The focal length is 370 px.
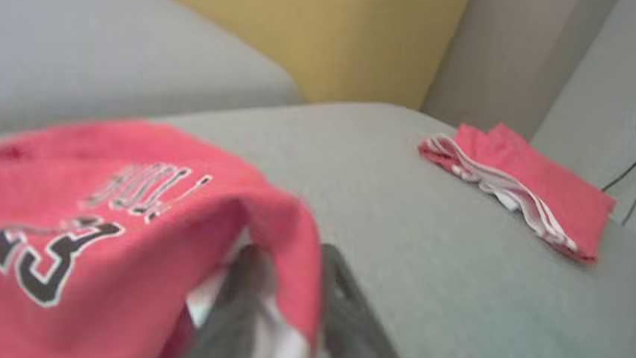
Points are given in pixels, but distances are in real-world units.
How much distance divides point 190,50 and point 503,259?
537 mm

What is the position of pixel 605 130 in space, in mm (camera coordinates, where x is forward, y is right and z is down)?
(920, 677, -112)

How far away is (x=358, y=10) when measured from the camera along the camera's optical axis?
2.155 feet

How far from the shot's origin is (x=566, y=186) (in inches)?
16.17

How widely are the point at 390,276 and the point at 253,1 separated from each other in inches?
29.96

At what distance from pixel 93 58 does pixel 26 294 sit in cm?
50.2

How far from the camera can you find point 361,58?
0.691 metres

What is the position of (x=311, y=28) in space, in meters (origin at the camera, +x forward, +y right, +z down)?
(0.714, -0.014, -0.277)

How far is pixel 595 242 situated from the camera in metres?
0.334

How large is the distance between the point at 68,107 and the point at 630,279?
0.604 m

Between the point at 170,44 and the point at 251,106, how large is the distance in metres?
0.160

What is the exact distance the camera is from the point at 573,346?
233 mm

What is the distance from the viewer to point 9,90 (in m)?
0.388

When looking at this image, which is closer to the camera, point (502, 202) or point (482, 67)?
point (502, 202)

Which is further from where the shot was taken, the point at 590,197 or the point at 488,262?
the point at 590,197

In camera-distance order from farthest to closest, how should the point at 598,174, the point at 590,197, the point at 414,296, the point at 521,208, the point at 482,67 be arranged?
the point at 598,174 > the point at 482,67 > the point at 590,197 > the point at 521,208 > the point at 414,296

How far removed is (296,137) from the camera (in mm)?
373

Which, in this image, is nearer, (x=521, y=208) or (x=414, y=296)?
(x=414, y=296)

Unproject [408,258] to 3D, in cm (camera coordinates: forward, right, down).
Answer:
(24.8, 6.1, 5.4)

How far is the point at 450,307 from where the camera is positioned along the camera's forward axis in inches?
8.75

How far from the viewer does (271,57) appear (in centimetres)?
80.0

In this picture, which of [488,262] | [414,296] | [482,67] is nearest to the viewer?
[414,296]

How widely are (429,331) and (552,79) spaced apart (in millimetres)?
851
